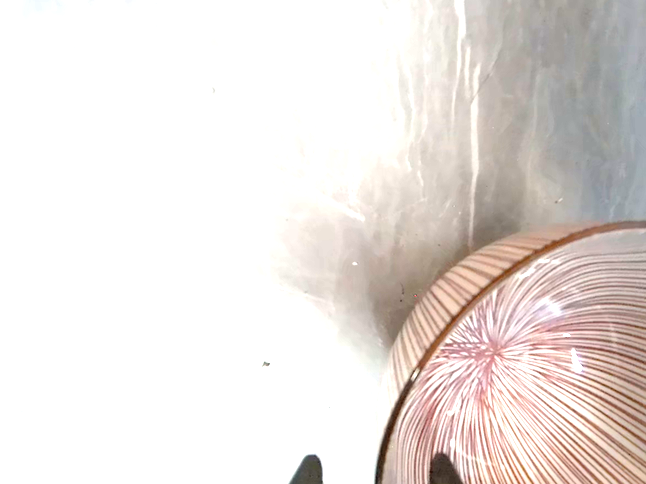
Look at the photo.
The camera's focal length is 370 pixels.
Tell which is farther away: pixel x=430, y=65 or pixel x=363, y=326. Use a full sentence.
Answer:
Depth comparison of pixel x=430, y=65 and pixel x=363, y=326: the farther is pixel x=363, y=326.
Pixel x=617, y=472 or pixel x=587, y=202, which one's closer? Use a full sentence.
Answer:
Between pixel x=587, y=202 and pixel x=617, y=472, the lens is nearest to pixel x=617, y=472.
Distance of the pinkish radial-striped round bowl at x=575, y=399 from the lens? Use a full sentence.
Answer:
From where the picture was taken, the pinkish radial-striped round bowl at x=575, y=399 is about 0.128 m away.
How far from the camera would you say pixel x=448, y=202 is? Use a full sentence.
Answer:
The camera is separated from pixel x=448, y=202 by 0.130 m.
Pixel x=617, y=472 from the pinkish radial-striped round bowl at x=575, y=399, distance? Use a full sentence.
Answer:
The real-world distance between pixel x=617, y=472 and the pinkish radial-striped round bowl at x=575, y=399 is approximately 0.025 m.
